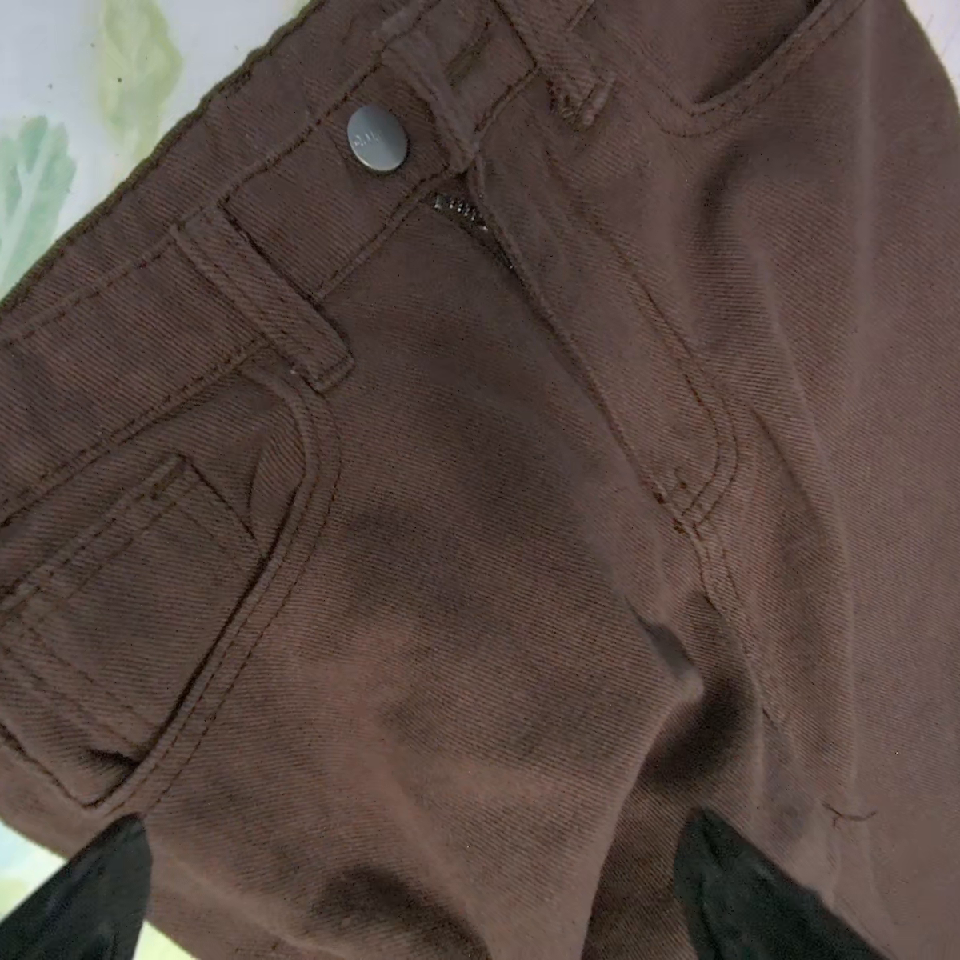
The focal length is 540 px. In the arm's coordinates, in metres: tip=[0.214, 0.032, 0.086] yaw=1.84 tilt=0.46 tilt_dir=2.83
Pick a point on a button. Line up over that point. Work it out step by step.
Button: pixel (374, 131)
Going straight down, the gripper lands at: (349, 691)
Gap right in the picture ≈ 0.009 m
Gap up in the picture ≈ 0.145 m
Picture right, in the arm's axes = (cos(yaw), sin(yaw)) = (cos(1.84), sin(1.84)) = (-0.266, 0.964)
Picture up, in the arm's axes = (-sin(yaw), cos(yaw)) = (-0.964, -0.266)
Move = gap right × picture right + gap up × picture up = 0.009 × (-0.266, 0.964) + 0.145 × (-0.964, -0.266) = (-0.142, -0.030) m
New position = tip + move = (0.214, 0.032) + (-0.142, -0.030) = (0.072, 0.002) m
Length of the move = √((-0.142)² + (-0.030)²) = 0.145 m
Already lined up (within 0.02 m)? 0.145 ≥ 0.02, so no
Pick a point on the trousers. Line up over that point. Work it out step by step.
Trousers: pixel (523, 494)
Going straight down, the gripper lands at: (349, 691)
Gap right in the picture ≈ 0.050 m
Gap up in the picture ≈ 0.051 m
Picture right, in the arm's axes = (cos(yaw), sin(yaw)) = (cos(1.84), sin(1.84)) = (-0.266, 0.964)
Picture up, in the arm's axes = (-sin(yaw), cos(yaw)) = (-0.964, -0.266)
Move = gap right × picture right + gap up × picture up = 0.050 × (-0.266, 0.964) + 0.051 × (-0.964, -0.266) = (-0.062, 0.035) m
New position = tip + move = (0.214, 0.032) + (-0.062, 0.035) = (0.152, 0.067) m
Length of the move = √((-0.062)² + 0.035²) = 0.071 m
Already lined up (within 0.02 m)? 0.071 ≥ 0.02, so no
